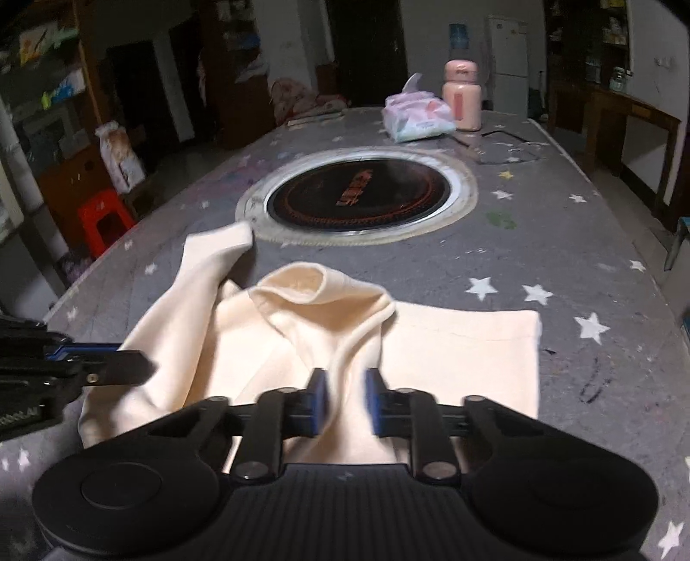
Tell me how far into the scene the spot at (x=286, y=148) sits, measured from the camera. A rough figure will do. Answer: I'd say 0.59 meters.
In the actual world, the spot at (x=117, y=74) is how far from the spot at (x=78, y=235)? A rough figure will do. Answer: It's about 3.19 meters.
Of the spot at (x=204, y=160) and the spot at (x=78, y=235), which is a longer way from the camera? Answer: The spot at (x=204, y=160), it's more distant.
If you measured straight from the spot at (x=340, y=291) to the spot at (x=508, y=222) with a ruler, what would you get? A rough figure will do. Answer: I get 0.22 meters.
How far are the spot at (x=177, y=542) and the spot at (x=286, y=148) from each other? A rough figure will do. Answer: The distance is about 0.66 meters.
